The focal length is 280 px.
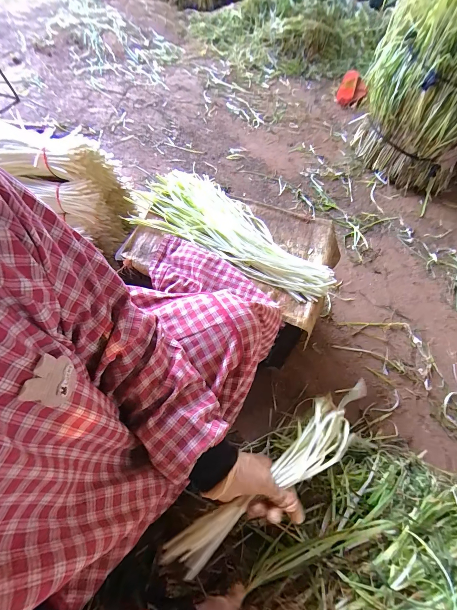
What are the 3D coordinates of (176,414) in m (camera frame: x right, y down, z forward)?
(-0.065, 0.138, 0.355)

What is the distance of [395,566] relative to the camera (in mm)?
454

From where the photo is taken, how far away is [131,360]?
0.347 m

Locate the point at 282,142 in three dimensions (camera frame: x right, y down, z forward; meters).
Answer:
(0.284, -0.854, 1.472)

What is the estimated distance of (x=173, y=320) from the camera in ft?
1.410

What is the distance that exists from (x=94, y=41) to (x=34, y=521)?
2.421 meters

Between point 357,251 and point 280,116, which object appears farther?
point 280,116

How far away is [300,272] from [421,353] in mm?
581

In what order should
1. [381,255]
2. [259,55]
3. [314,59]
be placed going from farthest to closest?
1. [314,59]
2. [259,55]
3. [381,255]

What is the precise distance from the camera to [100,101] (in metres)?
1.473

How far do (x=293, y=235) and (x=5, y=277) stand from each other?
2.169 ft

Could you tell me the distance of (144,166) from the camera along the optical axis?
48.72 inches

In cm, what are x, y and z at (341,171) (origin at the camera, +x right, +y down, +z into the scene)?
(55.6, -65.6, 138.0)

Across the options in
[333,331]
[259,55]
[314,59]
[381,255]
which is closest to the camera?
[333,331]

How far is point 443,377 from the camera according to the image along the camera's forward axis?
86.7 cm

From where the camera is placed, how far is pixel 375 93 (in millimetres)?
1352

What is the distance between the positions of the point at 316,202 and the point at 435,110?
1.834ft

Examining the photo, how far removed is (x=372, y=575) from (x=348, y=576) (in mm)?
37

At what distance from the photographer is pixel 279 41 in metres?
1.751

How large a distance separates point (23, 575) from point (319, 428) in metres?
0.422

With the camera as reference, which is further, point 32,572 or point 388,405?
point 388,405

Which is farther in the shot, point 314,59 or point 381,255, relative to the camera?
point 314,59

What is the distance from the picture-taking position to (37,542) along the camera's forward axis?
9.16 inches
